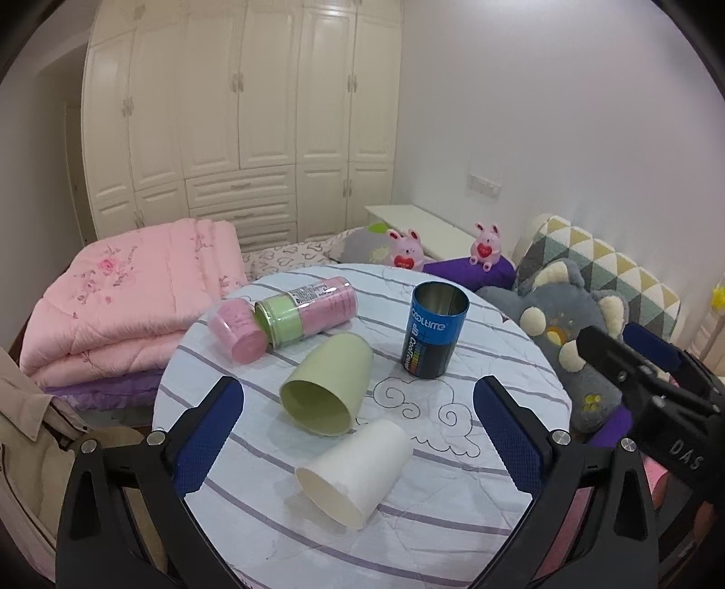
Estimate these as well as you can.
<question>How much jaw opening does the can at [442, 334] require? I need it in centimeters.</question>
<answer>The can at [442, 334]: about 6 cm.</answer>
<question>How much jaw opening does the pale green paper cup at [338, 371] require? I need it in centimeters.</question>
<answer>The pale green paper cup at [338, 371]: about 7 cm.</answer>
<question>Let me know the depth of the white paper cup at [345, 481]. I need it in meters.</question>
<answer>It's 0.17 m away.</answer>
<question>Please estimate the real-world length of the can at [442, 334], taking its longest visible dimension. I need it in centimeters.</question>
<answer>Maybe 12 cm.</answer>
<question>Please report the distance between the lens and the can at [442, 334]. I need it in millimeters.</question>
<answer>Looks like 289 mm.</answer>
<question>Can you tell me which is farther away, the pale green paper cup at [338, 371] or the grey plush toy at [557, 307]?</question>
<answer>I'd go with the grey plush toy.</answer>
